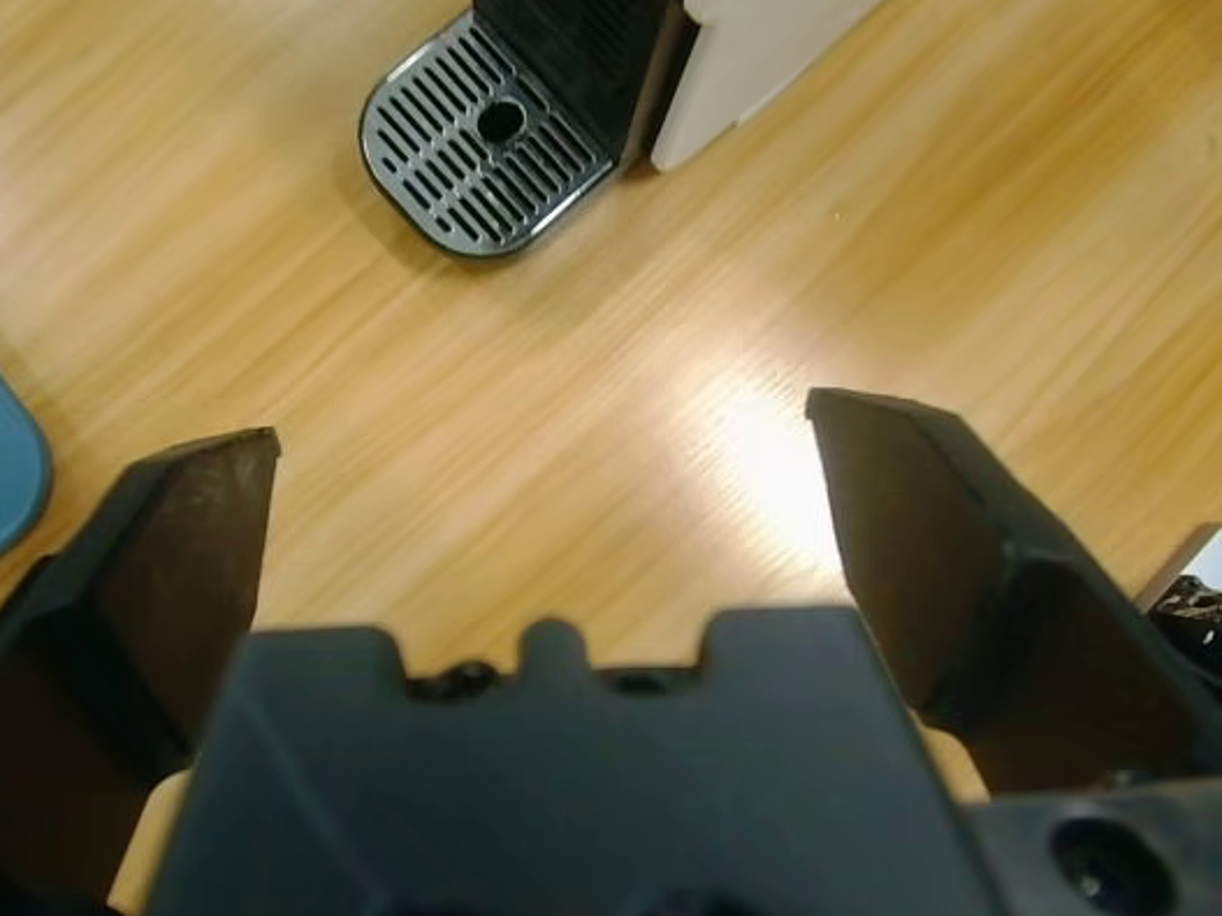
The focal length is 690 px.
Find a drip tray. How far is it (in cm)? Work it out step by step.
Location: (474, 147)
Edges: (398, 70), (546, 227)
Size in pixels = √((546 − 398)² + (227 − 70)²) = 216 px
Actual size ≈ 8.4 cm
Depth = focal length × actual size ÷ size in pixels = 690 × 8.4 ÷ 216 = 26.8 cm
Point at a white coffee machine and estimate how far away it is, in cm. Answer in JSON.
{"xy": [643, 12], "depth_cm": 19.7}
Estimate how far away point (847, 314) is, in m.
0.30
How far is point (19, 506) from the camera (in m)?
0.27
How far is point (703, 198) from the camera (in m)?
0.30
